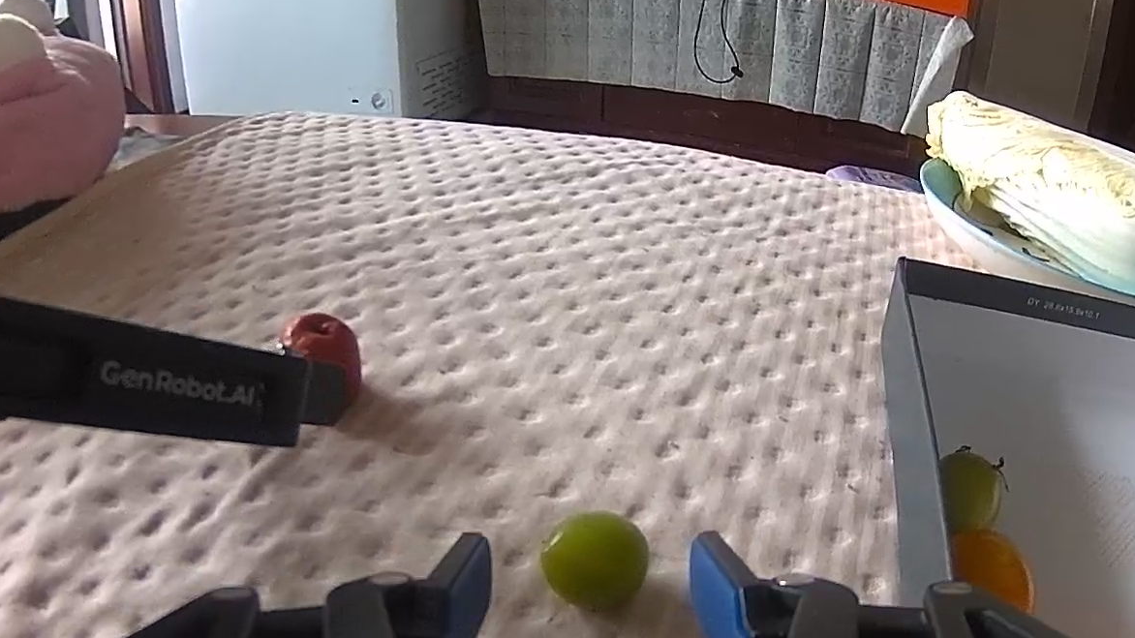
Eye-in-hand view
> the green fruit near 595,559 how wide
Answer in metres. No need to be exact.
0.03
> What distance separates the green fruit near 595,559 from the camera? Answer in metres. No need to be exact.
0.18
